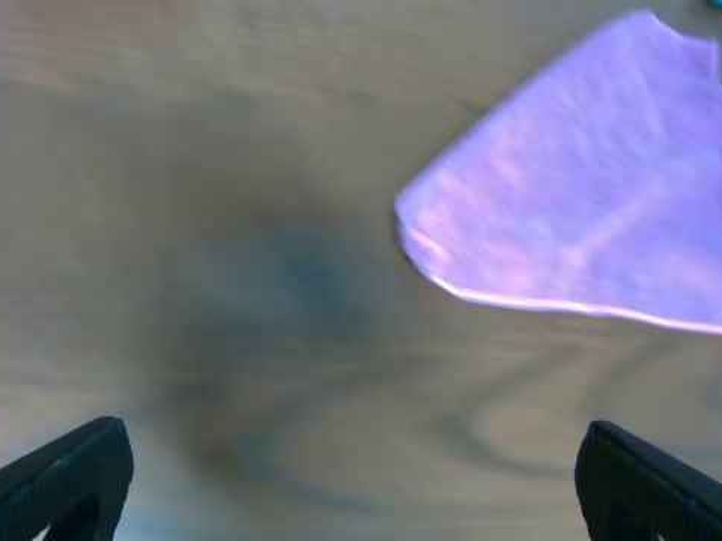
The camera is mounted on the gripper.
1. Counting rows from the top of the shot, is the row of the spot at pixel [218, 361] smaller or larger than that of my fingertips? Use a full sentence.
The row number is smaller for the spot at pixel [218, 361].
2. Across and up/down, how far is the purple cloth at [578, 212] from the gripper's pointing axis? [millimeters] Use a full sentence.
The sideways and vertical offset from the gripper's axis to the purple cloth at [578, 212] is 163 millimetres right and 43 millimetres down.
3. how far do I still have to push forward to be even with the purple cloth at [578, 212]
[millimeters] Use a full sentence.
Along the gripper's pointing direction, the purple cloth at [578, 212] lies ahead of the fingertips by 260 millimetres.
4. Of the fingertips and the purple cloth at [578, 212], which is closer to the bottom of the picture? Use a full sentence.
The fingertips are nearer the bottom of the picture than the purple cloth at [578, 212].
